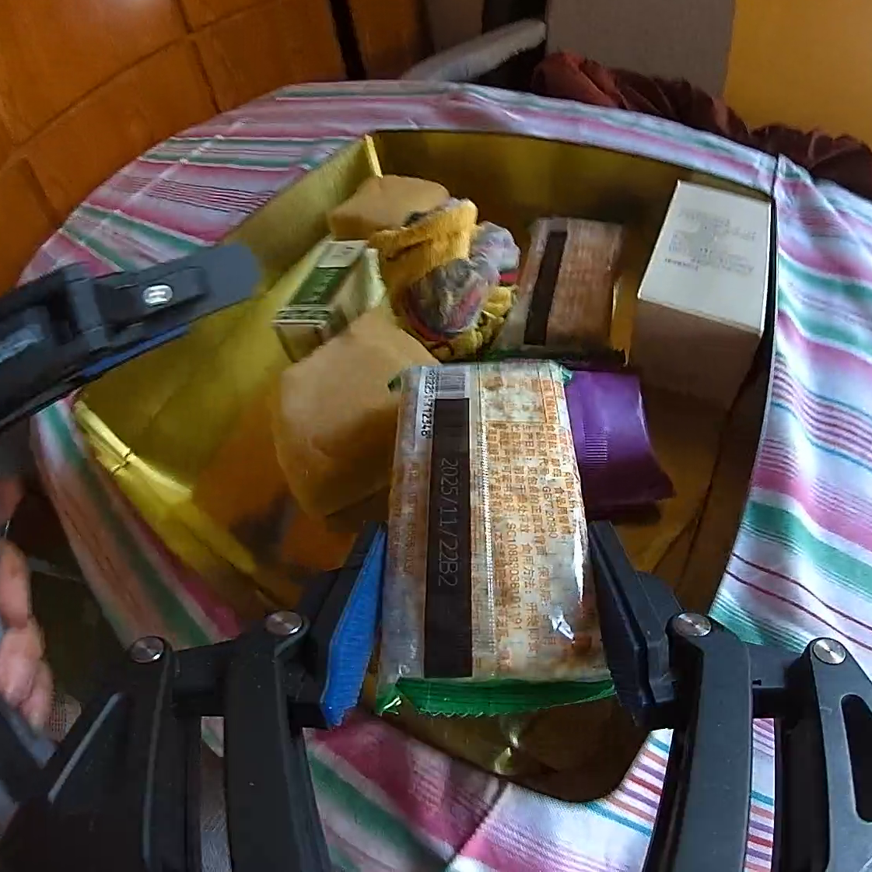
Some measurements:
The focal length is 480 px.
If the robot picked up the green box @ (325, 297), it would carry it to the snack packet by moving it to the right in the frame.
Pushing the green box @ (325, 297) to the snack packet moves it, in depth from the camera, closer
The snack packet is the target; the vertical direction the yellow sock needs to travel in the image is down.
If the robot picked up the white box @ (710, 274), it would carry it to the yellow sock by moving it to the left in the frame.
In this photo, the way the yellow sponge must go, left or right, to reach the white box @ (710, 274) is right.
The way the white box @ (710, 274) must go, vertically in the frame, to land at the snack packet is down.
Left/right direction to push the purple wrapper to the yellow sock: left.
